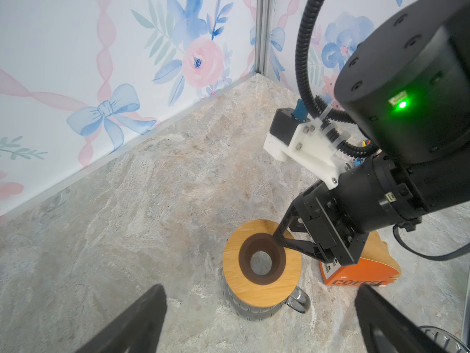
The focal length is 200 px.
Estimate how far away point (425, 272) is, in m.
0.367
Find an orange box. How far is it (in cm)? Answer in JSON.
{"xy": [376, 271], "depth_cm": 28.3}
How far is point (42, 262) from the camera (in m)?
0.326
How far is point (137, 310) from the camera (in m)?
0.075
